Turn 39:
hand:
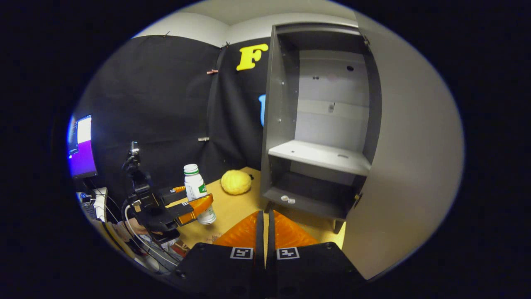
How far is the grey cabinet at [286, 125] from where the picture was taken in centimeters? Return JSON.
{"result_cm": 49.7}

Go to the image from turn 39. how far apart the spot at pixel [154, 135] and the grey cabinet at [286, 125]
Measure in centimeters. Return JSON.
{"result_cm": 86.1}

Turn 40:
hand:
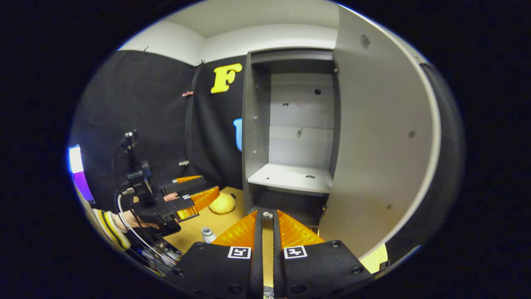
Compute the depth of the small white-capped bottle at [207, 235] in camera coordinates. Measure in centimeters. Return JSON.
{"result_cm": 27.4}

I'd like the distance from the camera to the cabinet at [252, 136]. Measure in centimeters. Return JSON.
{"result_cm": 49.2}

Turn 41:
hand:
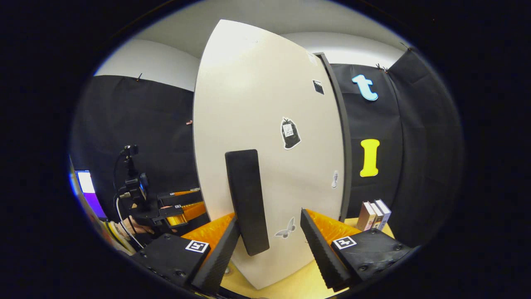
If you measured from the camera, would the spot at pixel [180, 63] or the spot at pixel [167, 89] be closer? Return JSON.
{"result": "spot at pixel [167, 89]"}

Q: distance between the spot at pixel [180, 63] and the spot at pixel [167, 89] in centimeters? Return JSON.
{"result_cm": 58.9}

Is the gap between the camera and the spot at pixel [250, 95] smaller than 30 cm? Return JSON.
{"result": true}

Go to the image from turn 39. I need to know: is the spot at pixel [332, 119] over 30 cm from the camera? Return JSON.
{"result": true}

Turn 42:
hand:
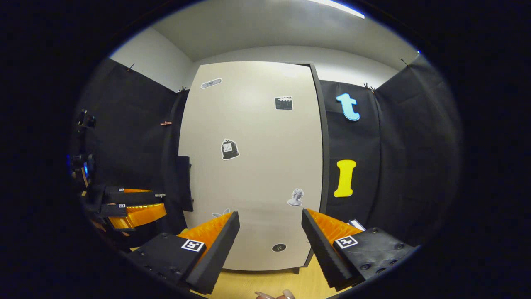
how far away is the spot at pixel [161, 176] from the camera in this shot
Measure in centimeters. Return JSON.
{"result_cm": 78.7}

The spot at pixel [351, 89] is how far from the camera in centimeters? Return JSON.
{"result_cm": 81.6}

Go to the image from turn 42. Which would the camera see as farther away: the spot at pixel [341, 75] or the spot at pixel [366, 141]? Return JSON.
{"result": "spot at pixel [341, 75]"}

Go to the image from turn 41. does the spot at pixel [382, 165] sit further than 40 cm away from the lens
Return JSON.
{"result": true}

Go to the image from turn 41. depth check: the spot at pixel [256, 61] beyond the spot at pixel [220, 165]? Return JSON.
{"result": true}

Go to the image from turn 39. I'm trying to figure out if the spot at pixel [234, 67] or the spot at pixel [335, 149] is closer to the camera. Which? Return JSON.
{"result": "spot at pixel [335, 149]"}

